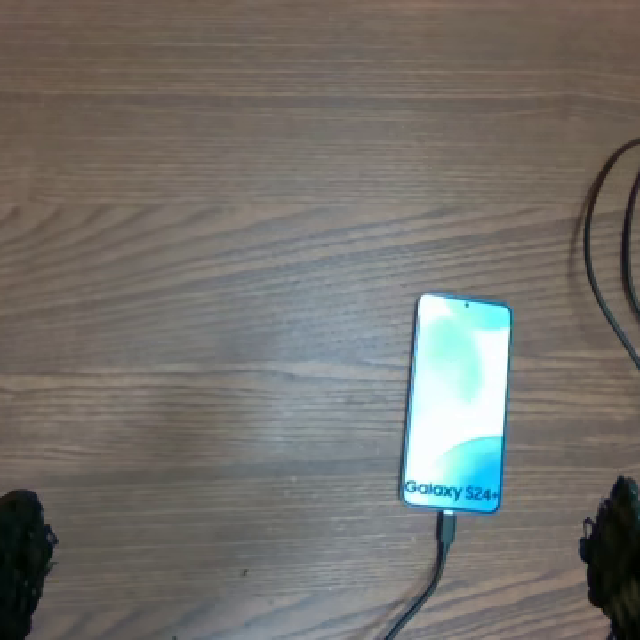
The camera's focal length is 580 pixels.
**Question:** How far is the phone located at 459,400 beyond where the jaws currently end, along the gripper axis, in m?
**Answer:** The forward offset of the phone located at 459,400 from the gripper's fingertips along the gripper's pointing direction is 0.293 m.

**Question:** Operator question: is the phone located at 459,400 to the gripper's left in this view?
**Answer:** No.

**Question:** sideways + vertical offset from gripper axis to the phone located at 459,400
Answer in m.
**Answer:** To line the gripper up with the phone located at 459,400 in its own frame, it should move 0.097 m right and 0.173 m down.

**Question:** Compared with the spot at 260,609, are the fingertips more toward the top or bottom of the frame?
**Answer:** The fingertips are nearer the top of the frame than the spot at 260,609.

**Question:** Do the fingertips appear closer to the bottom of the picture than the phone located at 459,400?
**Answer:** Yes.

